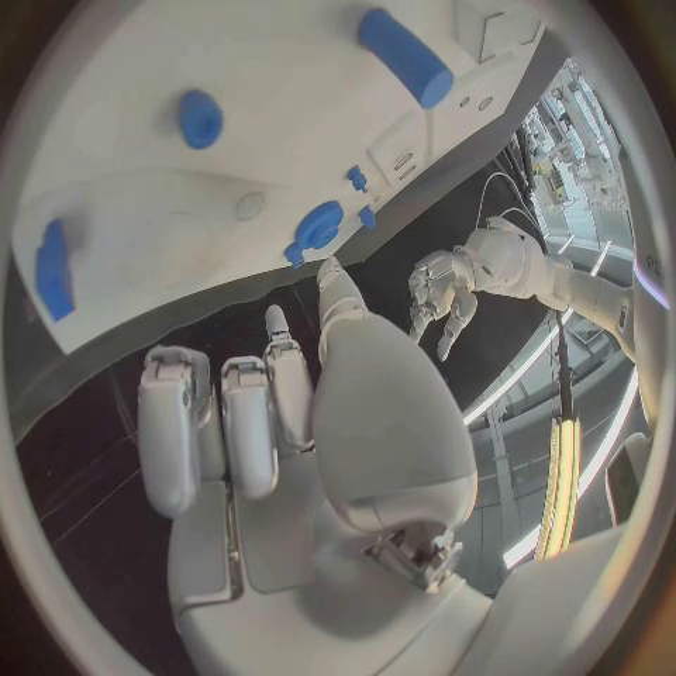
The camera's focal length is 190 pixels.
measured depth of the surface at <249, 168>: 0.086 metres
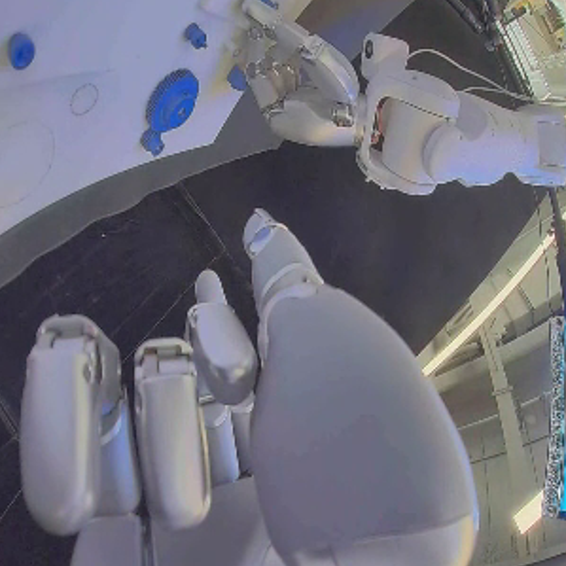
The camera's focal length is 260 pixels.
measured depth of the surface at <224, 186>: 0.949 metres
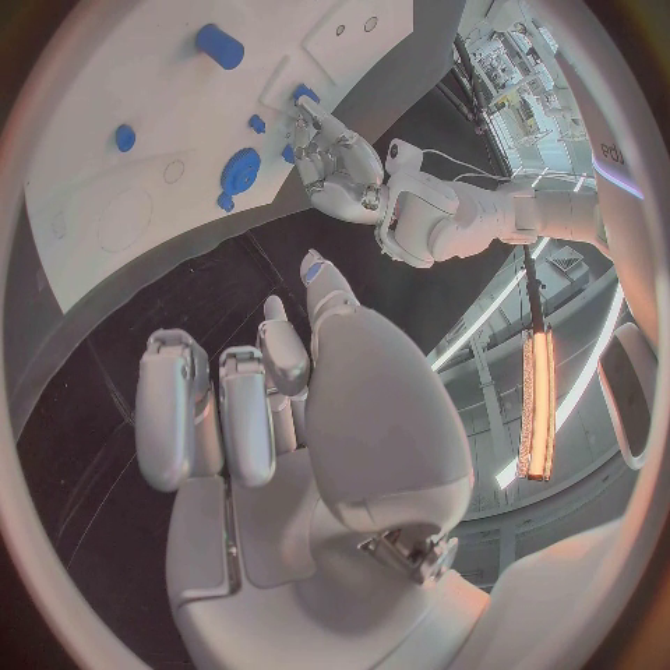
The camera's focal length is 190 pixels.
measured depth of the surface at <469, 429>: 2.250 metres
